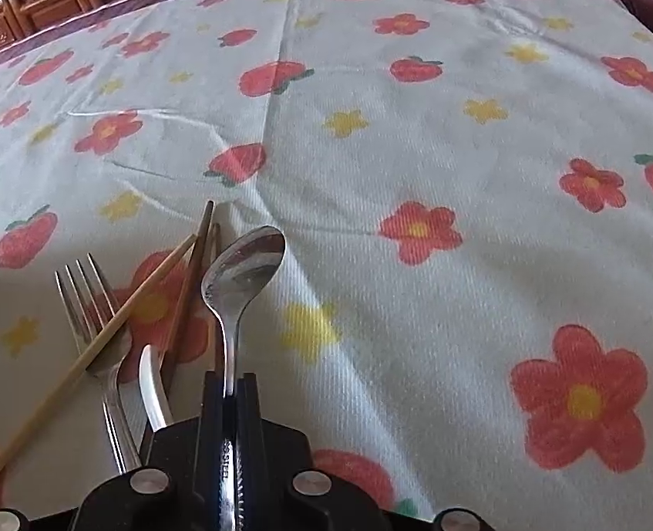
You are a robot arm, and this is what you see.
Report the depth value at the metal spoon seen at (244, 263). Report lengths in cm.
That's 15cm.

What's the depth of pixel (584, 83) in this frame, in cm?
Roughly 26cm.

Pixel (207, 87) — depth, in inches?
Maybe 13in.

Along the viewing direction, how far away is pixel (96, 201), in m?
It's roughly 0.26m from the lens.

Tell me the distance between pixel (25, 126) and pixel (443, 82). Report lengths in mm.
The distance is about 359mm.

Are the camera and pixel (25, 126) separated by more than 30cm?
Yep.

